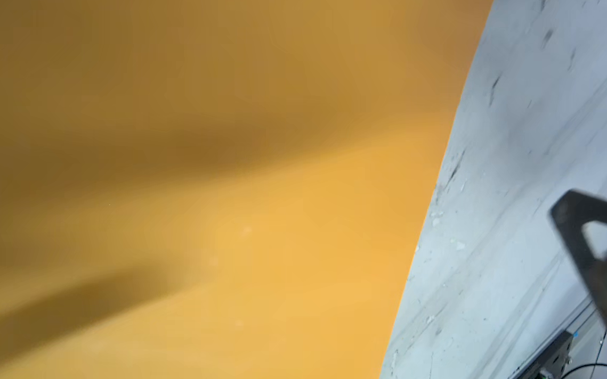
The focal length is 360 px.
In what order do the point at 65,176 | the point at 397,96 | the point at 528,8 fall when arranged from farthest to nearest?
the point at 528,8
the point at 397,96
the point at 65,176

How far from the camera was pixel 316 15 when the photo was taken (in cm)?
12.3

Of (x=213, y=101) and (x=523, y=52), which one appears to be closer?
(x=213, y=101)

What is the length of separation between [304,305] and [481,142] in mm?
130

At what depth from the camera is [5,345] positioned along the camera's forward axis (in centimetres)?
10.5

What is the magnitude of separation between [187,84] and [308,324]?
10.3 centimetres

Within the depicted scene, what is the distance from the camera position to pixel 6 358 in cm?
10.6

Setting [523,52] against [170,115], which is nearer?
[170,115]

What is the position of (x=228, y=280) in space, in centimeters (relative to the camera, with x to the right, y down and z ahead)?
(-2.5, 3.0, 13.3)

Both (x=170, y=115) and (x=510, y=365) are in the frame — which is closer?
(x=170, y=115)

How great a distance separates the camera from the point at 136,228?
0.11m

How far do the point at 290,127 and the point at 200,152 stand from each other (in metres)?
0.03

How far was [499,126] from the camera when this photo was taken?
7.80 inches

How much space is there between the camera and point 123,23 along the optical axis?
99 millimetres

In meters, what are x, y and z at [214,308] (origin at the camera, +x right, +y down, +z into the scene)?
(-0.030, 0.040, 0.134)

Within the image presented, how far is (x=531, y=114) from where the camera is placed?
0.703 feet

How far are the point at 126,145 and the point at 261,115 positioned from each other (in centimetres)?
3.9

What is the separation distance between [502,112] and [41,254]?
21.1 cm

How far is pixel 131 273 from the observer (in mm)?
116

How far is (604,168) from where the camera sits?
0.32 metres

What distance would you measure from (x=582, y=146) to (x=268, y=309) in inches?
11.42

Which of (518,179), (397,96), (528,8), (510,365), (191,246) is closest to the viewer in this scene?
(191,246)

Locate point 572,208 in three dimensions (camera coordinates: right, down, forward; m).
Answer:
(0.118, 0.008, 0.140)
